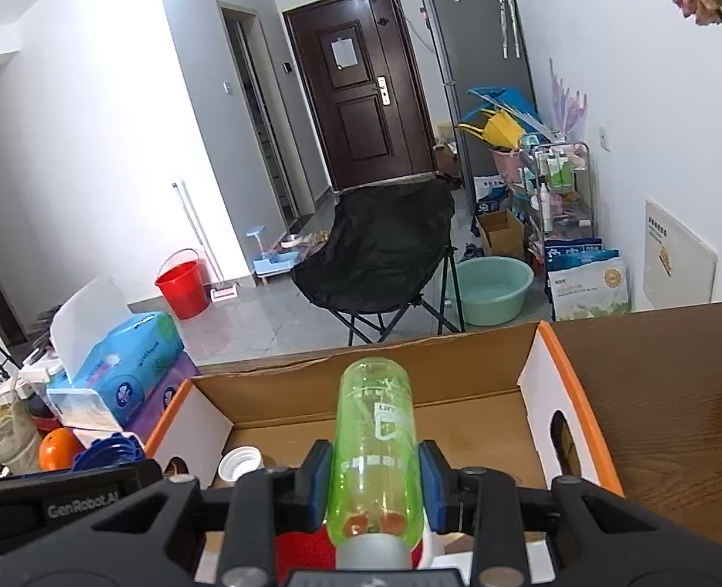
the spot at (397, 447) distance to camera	0.120 metres.
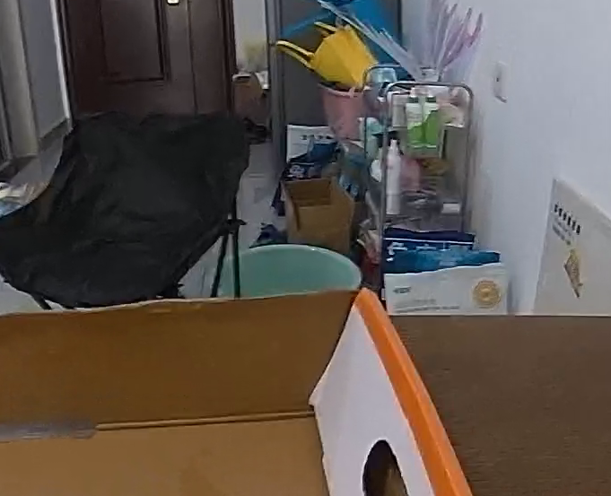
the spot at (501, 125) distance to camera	1.621 metres.
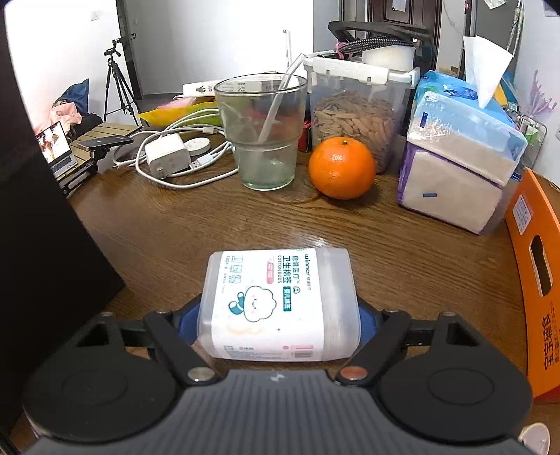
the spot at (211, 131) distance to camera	0.364 metres.
